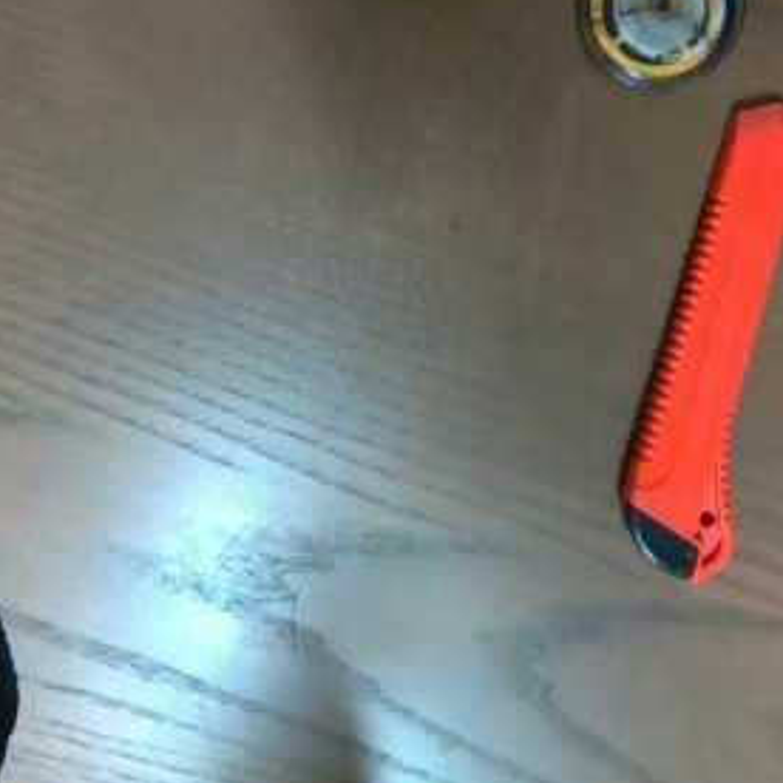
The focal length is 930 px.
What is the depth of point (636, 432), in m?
0.295
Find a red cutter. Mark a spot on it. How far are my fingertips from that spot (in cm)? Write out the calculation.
Where the fingertips would meet: pixel (421, 666), depth ≈ 9.5 cm
Red cutter: pixel (673, 489), depth ≈ 28.3 cm
Forward = object depth − fingertip depth = 28.3 − 9.5 = 18.8 cm
Right of the fingertips ≈ 7.6 cm
Down from the fingertips ≈ 1.2 cm
Distance = √(forward² + right² + down²) = √(18.8² + 7.6² + 1.2²) = 20.3 cm
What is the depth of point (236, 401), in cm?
28.6
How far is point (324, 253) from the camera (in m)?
0.281
